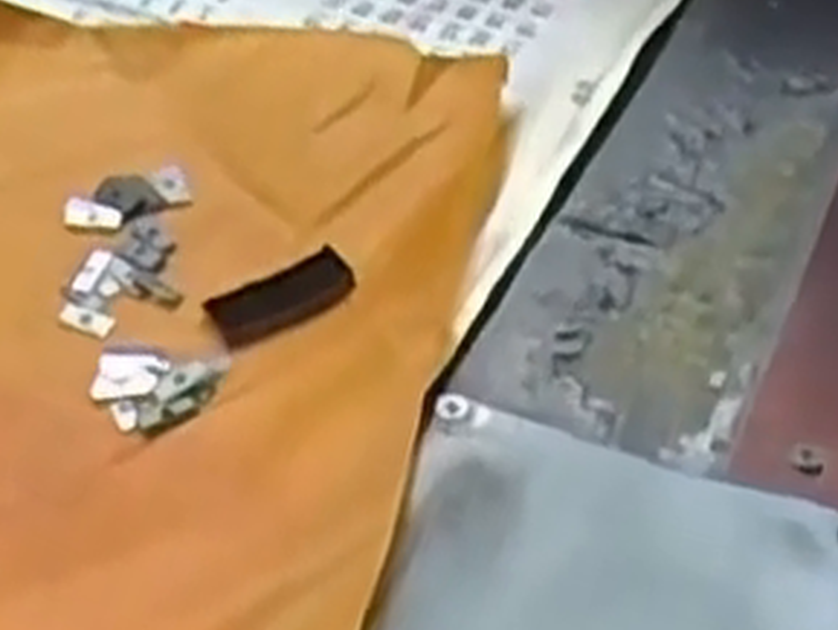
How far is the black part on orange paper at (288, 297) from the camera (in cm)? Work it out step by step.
Edges: (214, 332), (352, 268)
Real span ≈ 3.4 cm
Span in pixels = √((352 − 214)² + (332 − 268)²) = 152 px
Focal length ≈ 1700 px
Distance from the camera = focal length × real span / span in pixels = 1700 × 3.4 / 152 = 38.0 cm
